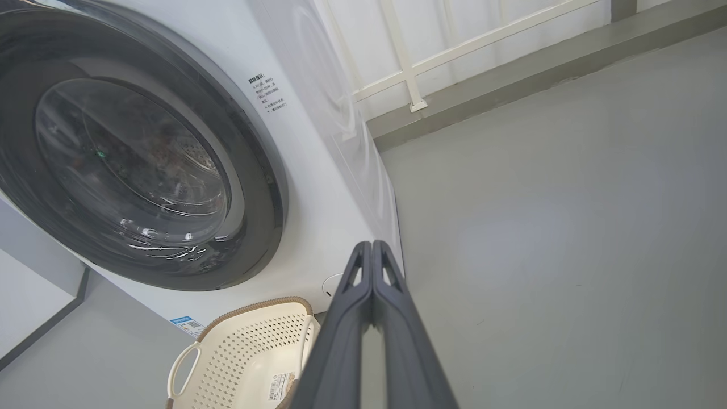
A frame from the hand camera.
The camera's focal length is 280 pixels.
Find the distance between pixel 494,350 and the camera. (Unit: cm)
=> 40
How much distance separates the camera from pixel 554,234? (Unit: cm)
=> 51
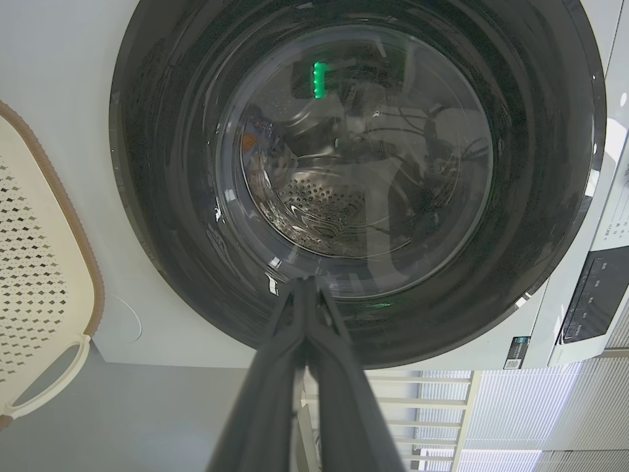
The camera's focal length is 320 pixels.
Find the distance between pixel 36,43 and the camera. (Unit: cm)
=> 27
How much distance separates the camera from pixel 133,313? (Unit: cm)
=> 45
